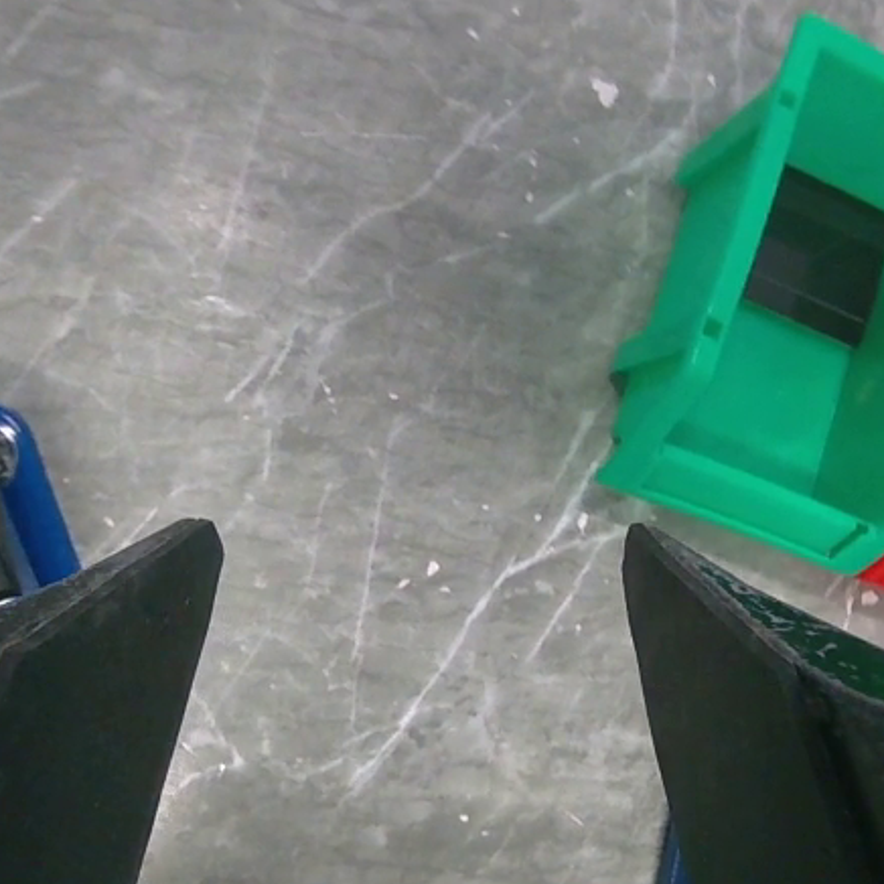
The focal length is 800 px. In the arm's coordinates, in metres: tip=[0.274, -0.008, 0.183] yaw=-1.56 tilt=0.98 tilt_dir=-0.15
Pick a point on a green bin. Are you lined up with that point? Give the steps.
Green bin: pixel (809, 378)
Going straight down, the gripper lands at: (363, 529)
Error right in the picture: about 0.204 m
Error up in the picture: about 0.068 m
Picture right, in the arm's axes = (cos(yaw), sin(yaw)) = (cos(-1.56), sin(-1.56)) = (0.011, -1.000)
Picture up, in the arm's axes = (-sin(yaw), cos(yaw)) = (1.000, 0.011)
Move = error right * picture right + error up * picture up = 0.204 * (0.011, -1.000) + 0.068 * (1.000, 0.011) = (0.070, -0.203) m
Target = tip + move = (0.274, -0.008) + (0.070, -0.203) = (0.344, -0.211) m
Distance to move = sqrt(0.070^2 + (-0.203)^2) = 0.215 m
Lined up (within 0.02 m)? 0.215 >= 0.02, so no
